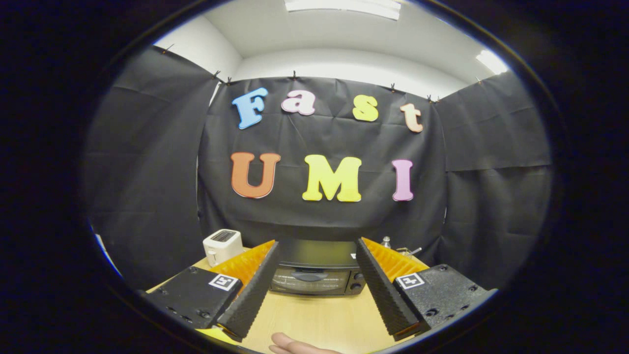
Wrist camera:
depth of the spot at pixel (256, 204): 844mm.
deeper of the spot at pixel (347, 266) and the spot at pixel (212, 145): The spot at pixel (212, 145).
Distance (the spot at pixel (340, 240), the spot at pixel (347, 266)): 435mm.
